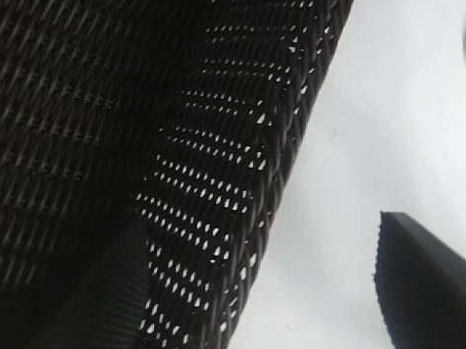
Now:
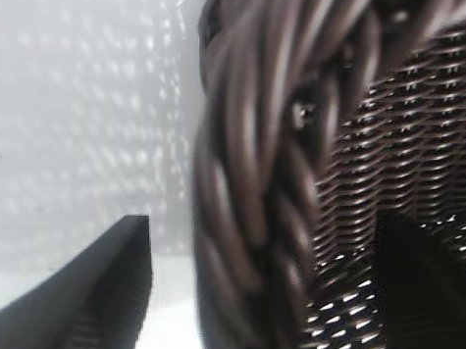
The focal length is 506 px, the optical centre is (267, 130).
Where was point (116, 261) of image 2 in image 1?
on the gripper
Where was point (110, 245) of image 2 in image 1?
on the gripper
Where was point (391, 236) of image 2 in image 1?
on the gripper
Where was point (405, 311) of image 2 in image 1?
on the gripper
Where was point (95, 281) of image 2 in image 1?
on the gripper
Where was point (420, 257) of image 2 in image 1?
on the gripper
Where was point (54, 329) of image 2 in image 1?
on the gripper
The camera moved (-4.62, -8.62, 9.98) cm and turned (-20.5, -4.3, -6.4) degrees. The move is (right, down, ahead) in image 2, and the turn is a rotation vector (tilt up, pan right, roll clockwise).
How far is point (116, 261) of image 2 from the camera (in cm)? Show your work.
In image 1: it moves with the camera, so can't triangulate
Estimated depth ≈ 9.2 cm
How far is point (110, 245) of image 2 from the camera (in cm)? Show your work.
In image 1: it moves with the camera, so can't triangulate
Estimated depth ≈ 9.7 cm
